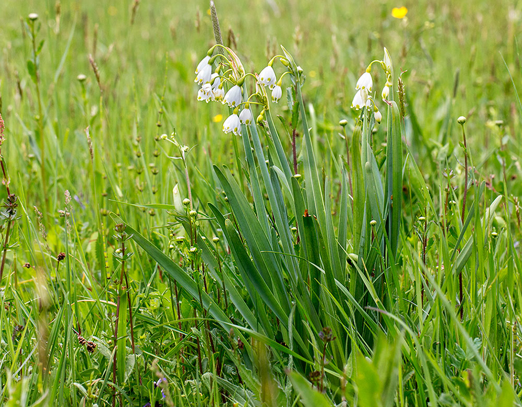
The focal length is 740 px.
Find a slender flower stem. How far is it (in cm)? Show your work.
Pixel: (464, 204)
Opposite edges: (461, 320), (464, 118)
Size in the image = sqrt((464 - 461)^2 + (320 - 118)^2) = 202 px
Actual size: about 28.0 cm
Distance = focal length * actual size / size in the image = 740 * 28.0 / 202 = 102.6 cm
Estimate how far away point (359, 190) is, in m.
0.984
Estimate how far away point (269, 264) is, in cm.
97.4
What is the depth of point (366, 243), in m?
1.010
